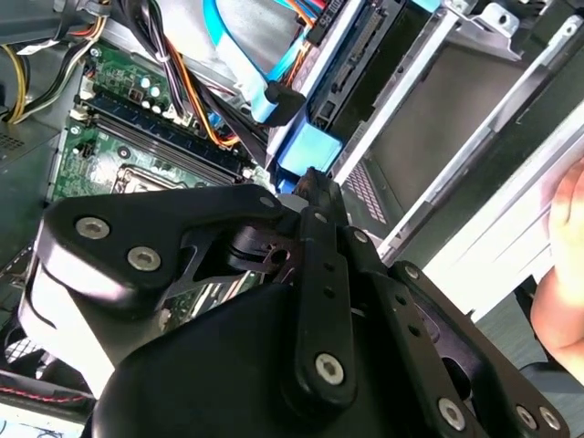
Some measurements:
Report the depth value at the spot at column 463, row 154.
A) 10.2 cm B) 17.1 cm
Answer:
B)
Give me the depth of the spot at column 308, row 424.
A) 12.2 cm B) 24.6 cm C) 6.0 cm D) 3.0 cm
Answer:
C)
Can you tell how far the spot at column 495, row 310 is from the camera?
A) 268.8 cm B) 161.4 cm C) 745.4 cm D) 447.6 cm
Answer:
B)
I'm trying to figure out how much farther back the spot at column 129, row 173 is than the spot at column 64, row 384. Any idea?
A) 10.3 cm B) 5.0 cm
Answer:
B)
